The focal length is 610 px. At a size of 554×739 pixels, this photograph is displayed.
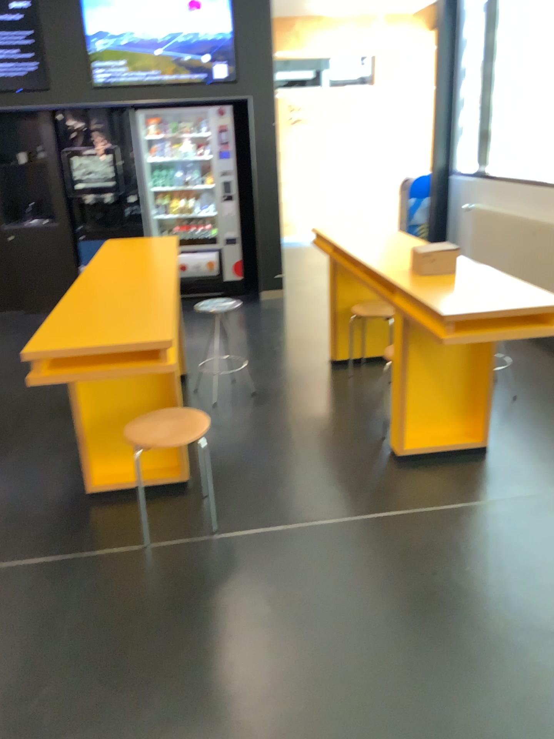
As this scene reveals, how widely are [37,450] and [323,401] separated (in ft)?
5.49

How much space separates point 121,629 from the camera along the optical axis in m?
2.06

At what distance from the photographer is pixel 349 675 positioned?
1.85m

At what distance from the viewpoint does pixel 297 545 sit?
245 cm

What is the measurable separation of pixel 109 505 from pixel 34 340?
92 cm

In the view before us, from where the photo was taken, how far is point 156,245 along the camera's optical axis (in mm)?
3848

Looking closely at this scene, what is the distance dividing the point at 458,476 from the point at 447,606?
2.91 feet

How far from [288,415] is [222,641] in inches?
67.5

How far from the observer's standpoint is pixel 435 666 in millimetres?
1868

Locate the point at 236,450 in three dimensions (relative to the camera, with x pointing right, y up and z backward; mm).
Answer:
(-206, -468, -3207)

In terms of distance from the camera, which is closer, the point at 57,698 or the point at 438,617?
the point at 57,698

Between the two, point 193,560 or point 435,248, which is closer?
point 193,560

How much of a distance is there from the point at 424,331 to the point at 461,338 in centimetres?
55

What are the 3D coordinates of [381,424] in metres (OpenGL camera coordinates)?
(0.60, -0.36, -3.45)

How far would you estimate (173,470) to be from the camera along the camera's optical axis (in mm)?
2863

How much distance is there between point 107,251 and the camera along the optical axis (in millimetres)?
3871

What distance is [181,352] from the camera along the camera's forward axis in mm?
4562

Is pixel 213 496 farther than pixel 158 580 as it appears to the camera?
Yes

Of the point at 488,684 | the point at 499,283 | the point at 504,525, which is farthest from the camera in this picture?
the point at 499,283

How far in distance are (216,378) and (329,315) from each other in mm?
877

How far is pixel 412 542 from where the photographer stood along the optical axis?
7.96 feet

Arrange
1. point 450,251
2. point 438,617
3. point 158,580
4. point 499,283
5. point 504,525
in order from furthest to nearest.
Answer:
point 450,251 → point 499,283 → point 504,525 → point 158,580 → point 438,617

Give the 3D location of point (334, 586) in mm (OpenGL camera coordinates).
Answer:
(214, -817, -2217)
